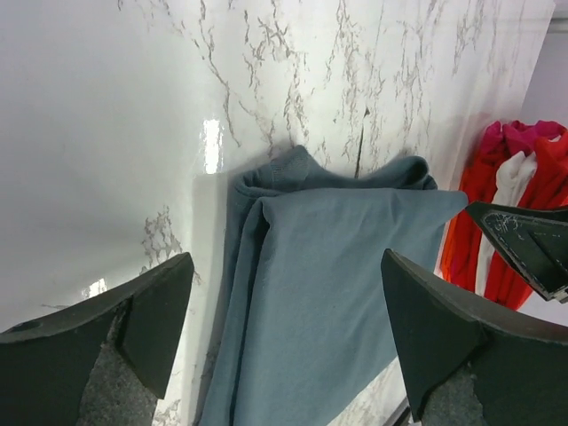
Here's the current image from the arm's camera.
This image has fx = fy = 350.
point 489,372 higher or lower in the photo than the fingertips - Lower.
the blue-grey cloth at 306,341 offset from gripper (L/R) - Right by 13 millimeters.
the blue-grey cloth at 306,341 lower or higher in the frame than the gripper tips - Lower.
